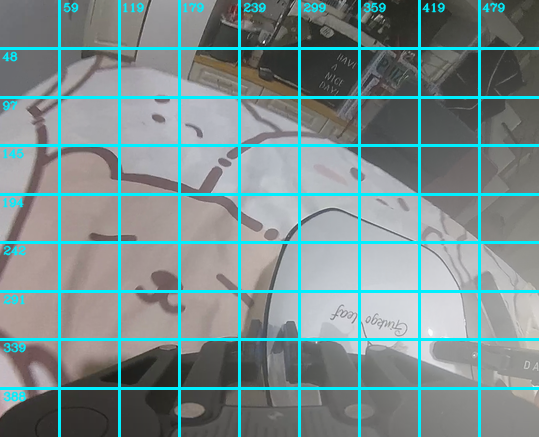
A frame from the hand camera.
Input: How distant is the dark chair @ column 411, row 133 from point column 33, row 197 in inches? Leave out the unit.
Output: 43.1
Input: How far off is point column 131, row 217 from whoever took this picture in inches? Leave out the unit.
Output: 8.1
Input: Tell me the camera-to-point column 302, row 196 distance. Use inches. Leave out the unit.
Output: 12.1
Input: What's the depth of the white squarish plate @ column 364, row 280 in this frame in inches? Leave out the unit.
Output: 7.5
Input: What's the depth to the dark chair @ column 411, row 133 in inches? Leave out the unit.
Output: 37.5
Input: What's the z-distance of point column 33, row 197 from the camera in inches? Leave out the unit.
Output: 6.9
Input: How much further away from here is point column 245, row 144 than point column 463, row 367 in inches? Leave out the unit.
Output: 6.1
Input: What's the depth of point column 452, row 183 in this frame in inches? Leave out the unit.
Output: 69.4
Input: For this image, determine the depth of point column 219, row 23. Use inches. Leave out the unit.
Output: 62.8
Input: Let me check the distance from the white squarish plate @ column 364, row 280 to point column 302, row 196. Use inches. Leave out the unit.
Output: 5.4
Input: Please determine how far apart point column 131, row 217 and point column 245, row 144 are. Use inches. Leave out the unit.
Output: 6.5
